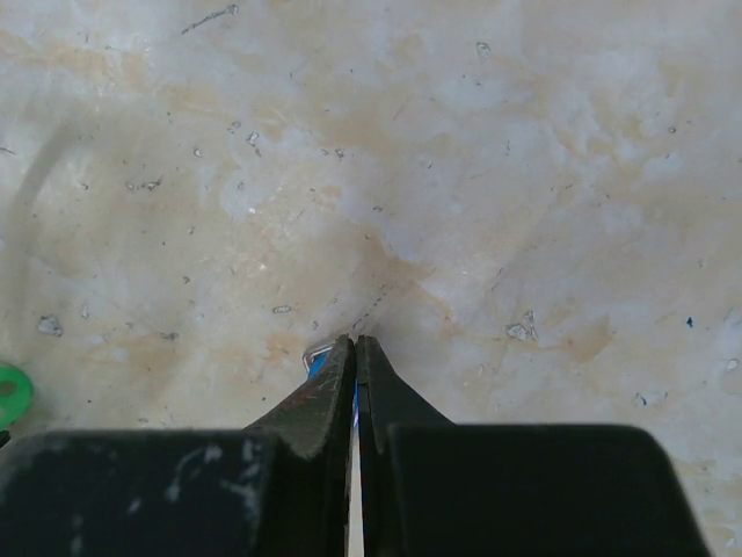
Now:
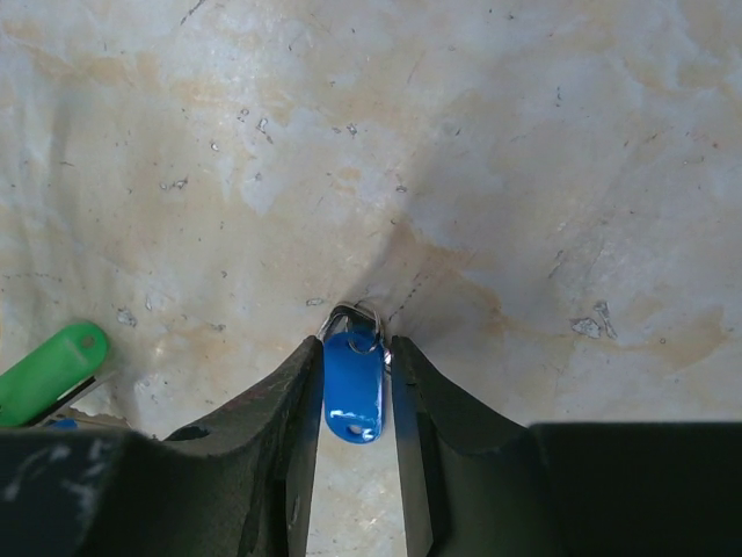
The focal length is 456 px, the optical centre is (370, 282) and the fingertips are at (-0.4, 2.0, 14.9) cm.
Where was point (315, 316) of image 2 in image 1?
[280, 323]
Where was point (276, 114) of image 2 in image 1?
[268, 130]
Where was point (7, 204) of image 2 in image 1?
out of view
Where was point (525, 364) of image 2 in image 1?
[468, 364]
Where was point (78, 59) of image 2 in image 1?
[49, 46]
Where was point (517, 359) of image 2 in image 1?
[462, 359]
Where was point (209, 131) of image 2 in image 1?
[194, 137]
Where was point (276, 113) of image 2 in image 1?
[268, 129]
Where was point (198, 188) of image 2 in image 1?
[172, 191]
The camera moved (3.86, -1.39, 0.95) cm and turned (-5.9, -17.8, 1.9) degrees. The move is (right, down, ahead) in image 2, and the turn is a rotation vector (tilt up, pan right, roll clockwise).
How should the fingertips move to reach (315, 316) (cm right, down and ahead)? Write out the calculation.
Same point in image 1: (280, 323)
Lens distortion: small
Without the rotation = (280, 323) rotated by (5.9, 17.8, -1.9) degrees = (424, 276)
Parallax in x = 424 - 315 = 109 px
Pixels from centre = 424 - 370 = 54 px
Depth = (focal length * move right - pixels from centre * move ahead) / parallax = (456 * 3.86 - 54 * 0.95) / 109 = (1760.16 - 51.3) / 109 = 1708.86 / 109 = 15.7 cm
Right of the camera = (x - centre x) * depth / focal length = (315 - 370) * 15.7 / 456 = -1.9 cm
Down from the camera = (y - centre y) * depth / focal length = (316 - 282) * 15.7 / 456 = 1.2 cm
From the fingertips = (right, down, depth) - fingertips = (-1.9, 1.2, 15.7) - (-0.4, 2.0, 14.9) = (-1.5, -0.8, 0.8) cm
If I closed now, would that point be between the fingertips? maybe
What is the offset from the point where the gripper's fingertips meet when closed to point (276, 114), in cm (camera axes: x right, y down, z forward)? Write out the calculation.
Same point in image 1: (268, 130)
Lens distortion: small
Without the rotation = (268, 130) rotated by (5.9, 17.8, -1.9) degrees = (404, 81)
Parallax in x = 404 - 276 = 128 px
Pixels from centre = 404 - 370 = 34 px
Depth = (focal length * move right - pixels from centre * move ahead) / parallax = (456 * 3.86 - 34 * 0.95) / 128 = (1760.16 - 32.3) / 128 = 1727.86 / 128 = 13.5 cm
Right of the camera = (x - centre x) * depth / focal length = (276 - 370) * 13.5 / 456 = -2.8 cm
Down from the camera = (y - centre y) * depth / focal length = (114 - 282) * 13.5 / 456 = -5.0 cm
From the fingertips = (right, down, depth) - fingertips = (-2.8, -5.0, 13.5) - (-0.4, 2.0, 14.9) = (-2.4, -7.0, -1.4) cm
If I closed now, would that point be between the fingertips? no
